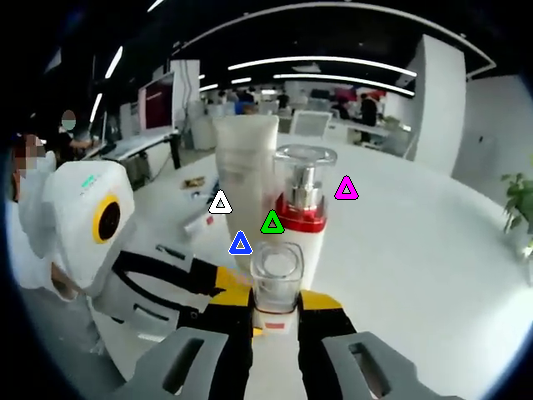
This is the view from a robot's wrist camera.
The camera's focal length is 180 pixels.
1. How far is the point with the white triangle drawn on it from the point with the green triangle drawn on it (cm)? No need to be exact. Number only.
22
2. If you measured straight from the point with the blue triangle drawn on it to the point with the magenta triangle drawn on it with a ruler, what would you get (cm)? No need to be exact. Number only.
35
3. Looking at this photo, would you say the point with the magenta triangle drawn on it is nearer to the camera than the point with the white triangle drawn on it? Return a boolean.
False
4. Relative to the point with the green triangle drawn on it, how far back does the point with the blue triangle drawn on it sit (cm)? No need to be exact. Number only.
4
